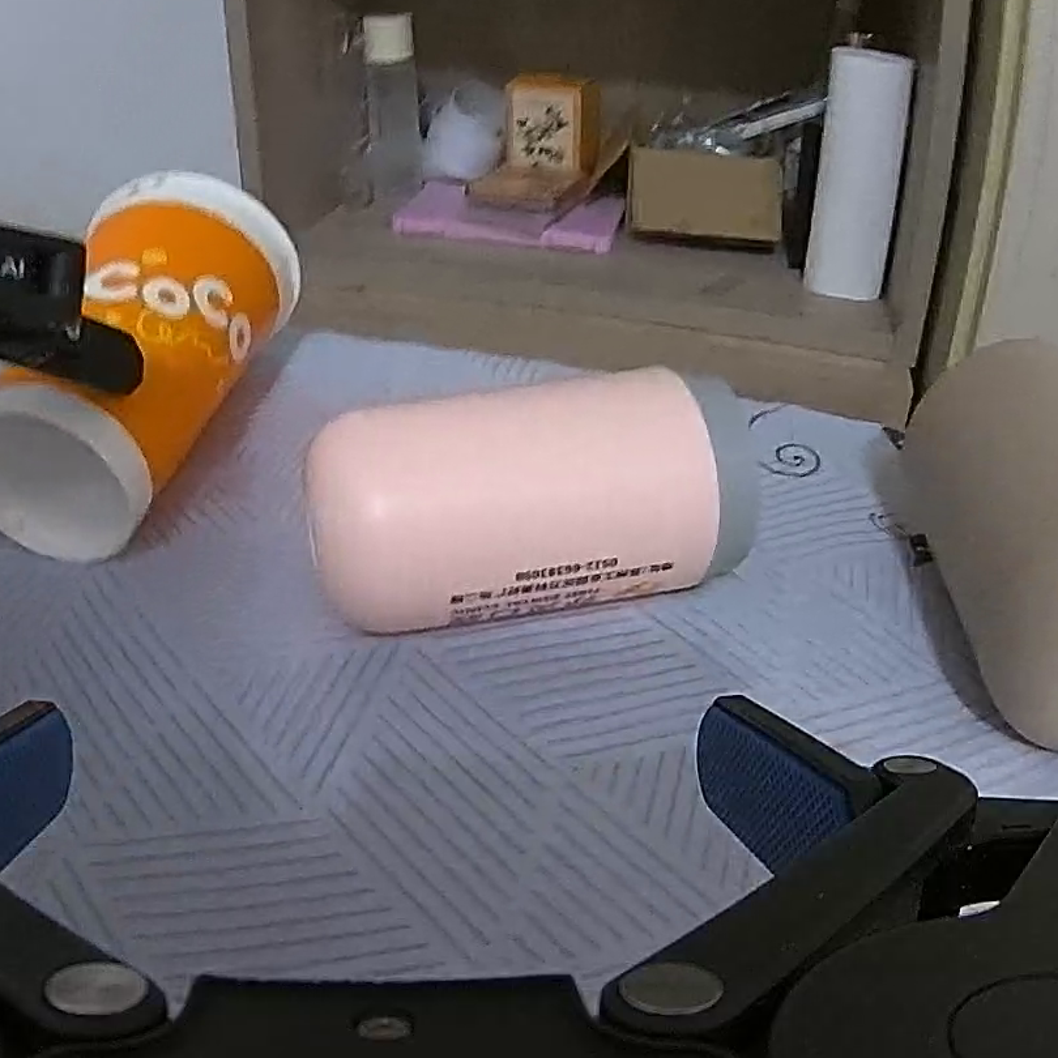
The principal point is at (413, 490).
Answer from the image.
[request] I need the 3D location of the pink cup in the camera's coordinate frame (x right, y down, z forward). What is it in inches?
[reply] (1.3, 0.1, 9.5)
